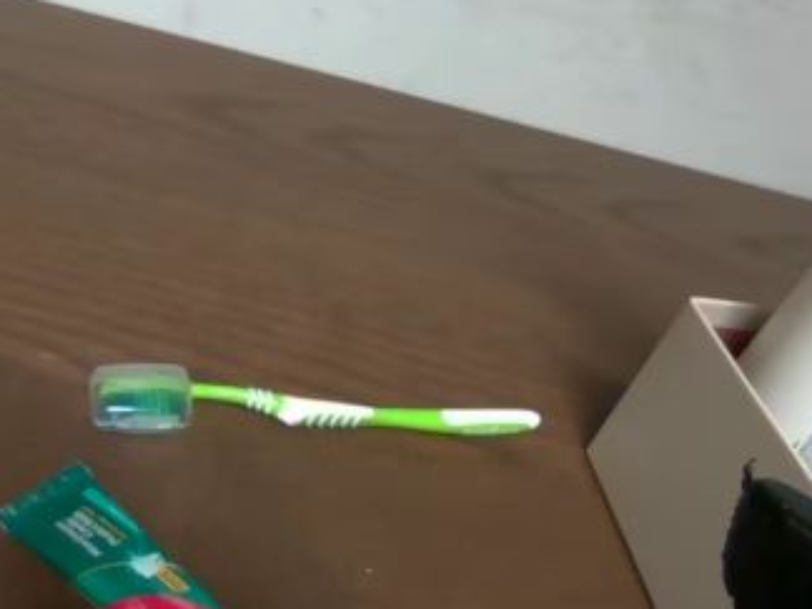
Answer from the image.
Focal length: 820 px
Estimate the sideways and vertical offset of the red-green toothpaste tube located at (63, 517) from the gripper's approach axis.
left: 0.083 m, down: 0.120 m

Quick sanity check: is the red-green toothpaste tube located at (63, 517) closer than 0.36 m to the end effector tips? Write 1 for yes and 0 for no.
1

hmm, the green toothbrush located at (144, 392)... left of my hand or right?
left

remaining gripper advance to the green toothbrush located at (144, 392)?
0.179 m

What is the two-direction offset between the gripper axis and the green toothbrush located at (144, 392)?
left: 0.068 m, down: 0.114 m

